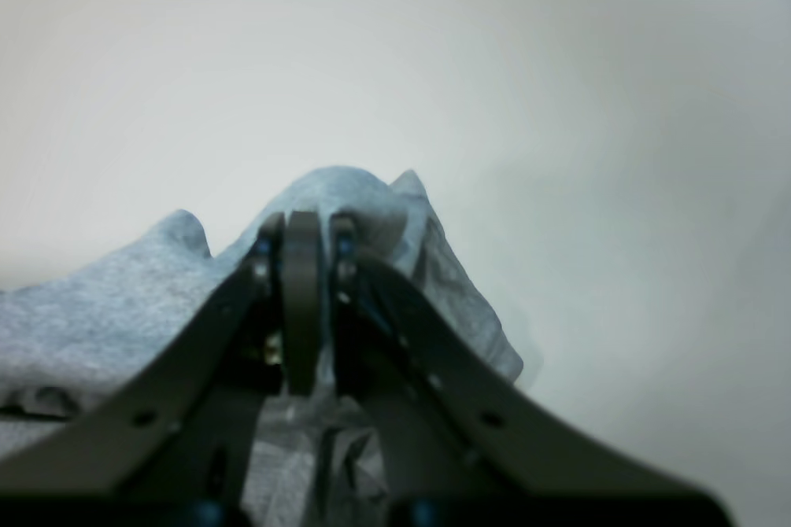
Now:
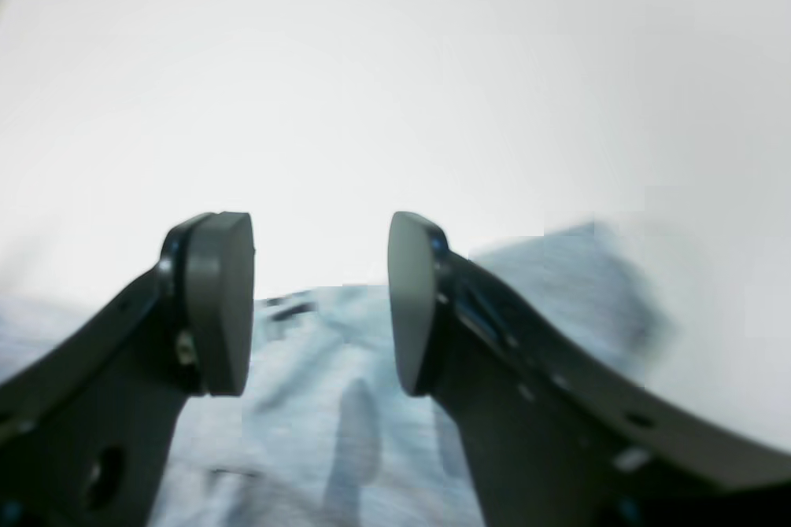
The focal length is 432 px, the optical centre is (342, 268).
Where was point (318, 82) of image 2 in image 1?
[173, 84]
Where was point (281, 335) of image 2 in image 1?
hidden
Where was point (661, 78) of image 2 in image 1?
[533, 99]
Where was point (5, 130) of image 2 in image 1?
out of view
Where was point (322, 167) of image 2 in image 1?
[181, 189]
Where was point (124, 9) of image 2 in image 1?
out of view
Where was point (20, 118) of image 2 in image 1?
out of view
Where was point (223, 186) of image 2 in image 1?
[59, 212]
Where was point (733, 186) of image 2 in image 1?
[598, 215]
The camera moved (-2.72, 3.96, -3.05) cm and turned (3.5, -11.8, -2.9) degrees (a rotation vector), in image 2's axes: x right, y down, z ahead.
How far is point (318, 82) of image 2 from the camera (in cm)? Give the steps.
Same point in image 1: (173, 84)
Lens distortion: small
Corrected for the turn = (173, 84) rotated by (-3.5, 11.8, 2.9) degrees = (280, 118)
Disparity in x = 280 - 318 = -38 px
Pixels from centre = 280 - 342 = -62 px
Depth = (focal length × move right - pixels from centre × move ahead) / disparity = (432 × (-2.72) - (-62) × (-3.05)) / (-38) = (-1175.04 - 189.1) / (-38) = -1364.14 / (-38) = 35.9 cm
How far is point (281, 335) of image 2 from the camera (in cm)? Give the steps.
Same point in image 1: hidden, so can't triangulate
Depth ≈ 28.6 cm
